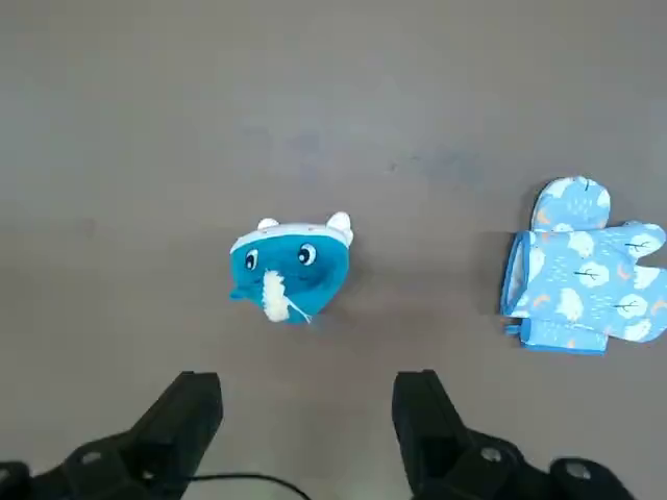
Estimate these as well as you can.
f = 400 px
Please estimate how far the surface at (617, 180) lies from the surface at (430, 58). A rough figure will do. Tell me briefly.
distance from the surface at (617, 180) to the surface at (430, 58) is roughly 326 mm
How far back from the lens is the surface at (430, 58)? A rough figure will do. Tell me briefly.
In camera coordinates, the surface at (430, 58) has a depth of 560 mm.
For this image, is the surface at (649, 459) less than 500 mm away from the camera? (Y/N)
N.
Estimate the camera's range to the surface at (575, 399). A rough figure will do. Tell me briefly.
In camera coordinates, the surface at (575, 399) has a depth of 643 mm.
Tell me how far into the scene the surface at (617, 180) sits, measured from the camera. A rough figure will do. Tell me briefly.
Relative to the camera, the surface at (617, 180) sits at a depth of 585 mm.
